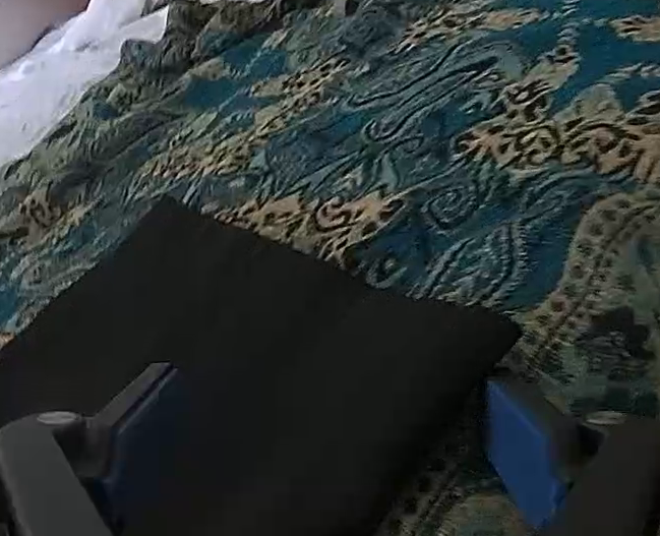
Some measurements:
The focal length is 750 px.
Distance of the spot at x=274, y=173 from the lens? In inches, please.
12.9
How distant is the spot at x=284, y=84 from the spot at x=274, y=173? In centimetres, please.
11.3
